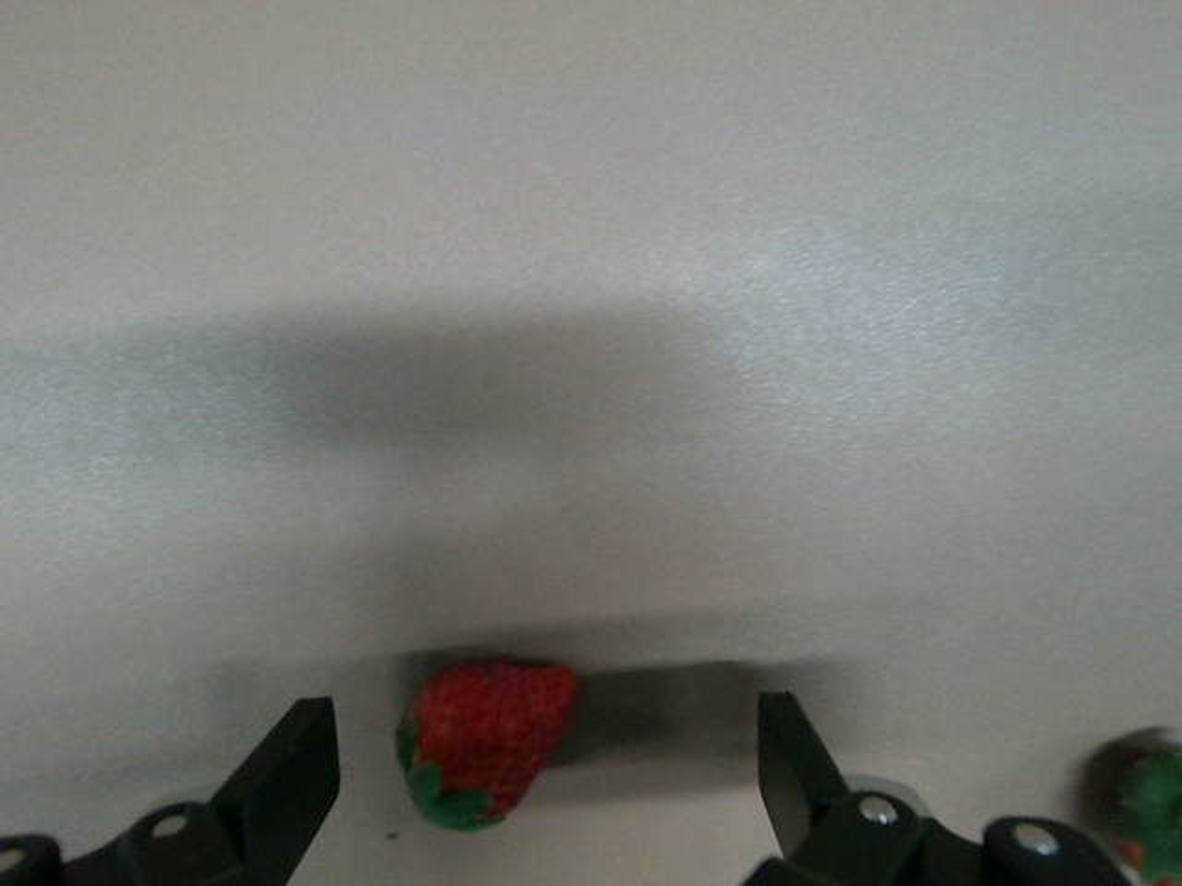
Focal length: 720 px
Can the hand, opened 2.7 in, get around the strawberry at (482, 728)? Yes
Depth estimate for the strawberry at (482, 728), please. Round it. Estimated at 6 in.
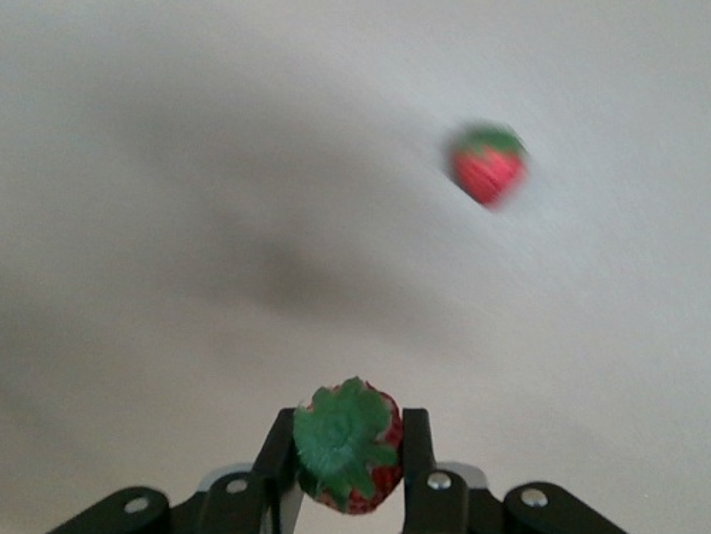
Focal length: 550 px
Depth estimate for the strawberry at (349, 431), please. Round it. Estimated at 5 in.
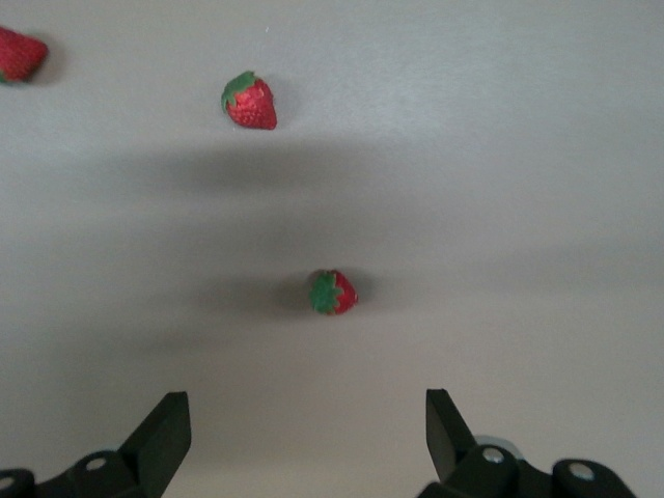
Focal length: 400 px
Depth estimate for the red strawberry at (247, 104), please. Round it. Estimated at 9 in.
